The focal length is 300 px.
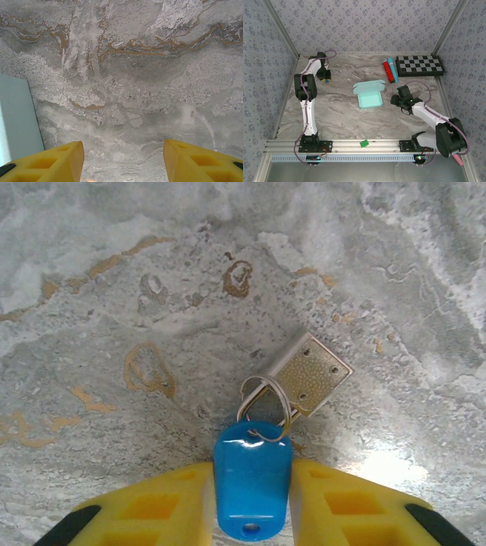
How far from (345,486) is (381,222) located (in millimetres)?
63

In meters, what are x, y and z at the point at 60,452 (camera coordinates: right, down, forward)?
(-0.056, 0.027, 0.089)

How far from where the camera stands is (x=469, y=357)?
8.1cm

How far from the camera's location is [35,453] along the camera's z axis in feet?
0.292

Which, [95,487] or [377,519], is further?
[95,487]

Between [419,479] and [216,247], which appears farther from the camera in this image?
[419,479]

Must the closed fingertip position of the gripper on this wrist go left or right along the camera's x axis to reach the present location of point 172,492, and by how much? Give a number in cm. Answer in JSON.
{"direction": "left", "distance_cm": 1.9}

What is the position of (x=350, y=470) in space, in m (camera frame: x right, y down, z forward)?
(0.033, 0.034, 0.094)

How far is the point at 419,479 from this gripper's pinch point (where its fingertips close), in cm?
5.5

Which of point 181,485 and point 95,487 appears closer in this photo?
point 181,485

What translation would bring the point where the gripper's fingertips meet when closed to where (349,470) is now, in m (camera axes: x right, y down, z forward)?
(0.031, -0.002, 0.001)

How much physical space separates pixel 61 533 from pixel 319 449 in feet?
0.221

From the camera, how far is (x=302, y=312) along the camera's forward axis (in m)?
0.076

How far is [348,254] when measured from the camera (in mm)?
71

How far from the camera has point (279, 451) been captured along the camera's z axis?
8.3 centimetres

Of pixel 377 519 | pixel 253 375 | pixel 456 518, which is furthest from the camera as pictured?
pixel 456 518

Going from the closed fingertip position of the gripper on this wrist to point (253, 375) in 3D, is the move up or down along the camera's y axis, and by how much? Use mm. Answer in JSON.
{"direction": "up", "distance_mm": 32}

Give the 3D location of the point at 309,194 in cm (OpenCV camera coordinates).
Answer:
(1.4, -3.9, 6.7)

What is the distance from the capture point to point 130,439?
0.088 m

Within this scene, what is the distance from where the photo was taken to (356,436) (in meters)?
0.089

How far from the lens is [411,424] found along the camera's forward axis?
0.290ft

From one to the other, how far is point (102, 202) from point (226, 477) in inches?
3.00

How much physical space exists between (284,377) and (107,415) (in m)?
0.052

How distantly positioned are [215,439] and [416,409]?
0.196 ft

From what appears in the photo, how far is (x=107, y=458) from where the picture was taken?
90mm

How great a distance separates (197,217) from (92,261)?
0.027 metres

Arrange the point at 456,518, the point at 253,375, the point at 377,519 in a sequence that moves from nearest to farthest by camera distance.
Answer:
the point at 377,519 → the point at 253,375 → the point at 456,518
